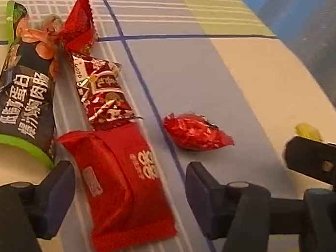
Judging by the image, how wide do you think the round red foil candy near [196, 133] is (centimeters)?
2.0 cm
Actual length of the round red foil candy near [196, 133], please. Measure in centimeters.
3.4 cm
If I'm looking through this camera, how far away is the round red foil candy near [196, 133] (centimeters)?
19.6 cm
